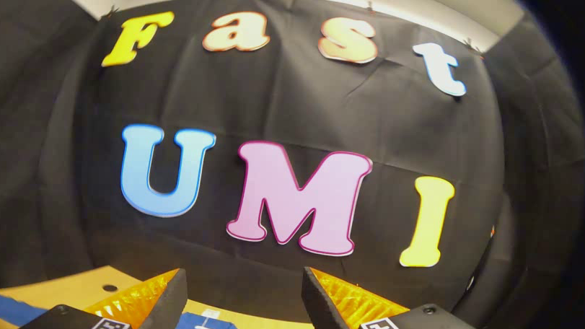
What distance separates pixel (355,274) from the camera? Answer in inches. About 22.9 inches.
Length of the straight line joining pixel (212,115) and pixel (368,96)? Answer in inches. It's about 18.8 inches.
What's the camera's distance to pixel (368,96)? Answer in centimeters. I'd estimate 64.9 centimeters.
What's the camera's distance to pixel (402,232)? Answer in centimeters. Its depth is about 58.4 centimeters.
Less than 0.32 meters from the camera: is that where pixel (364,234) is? No
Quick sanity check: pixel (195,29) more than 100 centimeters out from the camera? No
